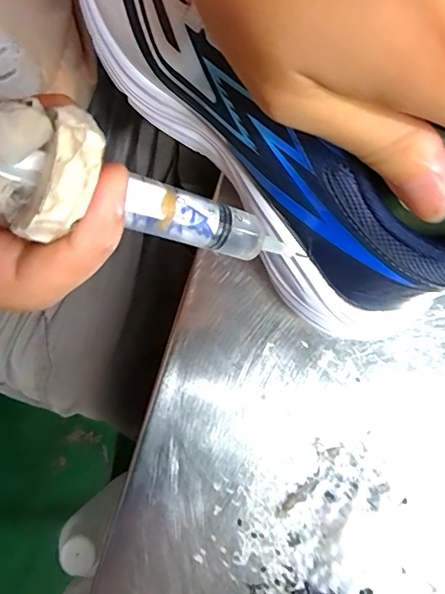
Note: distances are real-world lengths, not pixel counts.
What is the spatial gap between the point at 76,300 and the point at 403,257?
0.324 m

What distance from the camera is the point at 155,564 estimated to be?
0.798 feet

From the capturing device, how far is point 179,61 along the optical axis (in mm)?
176

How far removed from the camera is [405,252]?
15.2cm

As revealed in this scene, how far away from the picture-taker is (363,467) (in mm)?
234

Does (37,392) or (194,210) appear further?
(37,392)

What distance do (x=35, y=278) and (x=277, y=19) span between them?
0.087 metres

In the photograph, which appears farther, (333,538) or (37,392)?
(37,392)

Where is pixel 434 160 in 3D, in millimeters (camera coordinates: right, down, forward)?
(59, -38, 123)

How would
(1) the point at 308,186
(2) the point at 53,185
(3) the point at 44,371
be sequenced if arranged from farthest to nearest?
(3) the point at 44,371 > (1) the point at 308,186 > (2) the point at 53,185

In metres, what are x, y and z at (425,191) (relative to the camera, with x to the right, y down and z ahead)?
(0.058, -0.030, 0.128)

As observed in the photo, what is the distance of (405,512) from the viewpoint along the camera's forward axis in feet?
0.756

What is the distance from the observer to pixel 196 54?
167mm

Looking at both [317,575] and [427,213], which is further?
[317,575]

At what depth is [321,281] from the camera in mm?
189

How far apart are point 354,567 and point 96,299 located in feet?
0.953

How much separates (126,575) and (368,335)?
16.3 centimetres

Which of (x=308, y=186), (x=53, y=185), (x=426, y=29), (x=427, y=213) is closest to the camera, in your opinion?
(x=426, y=29)

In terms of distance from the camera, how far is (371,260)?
0.530 feet

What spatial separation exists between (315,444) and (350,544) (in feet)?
0.144

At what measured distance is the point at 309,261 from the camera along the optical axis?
0.612ft

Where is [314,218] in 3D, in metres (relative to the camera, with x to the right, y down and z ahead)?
(0.034, -0.029, 0.167)

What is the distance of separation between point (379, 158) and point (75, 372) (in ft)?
1.179
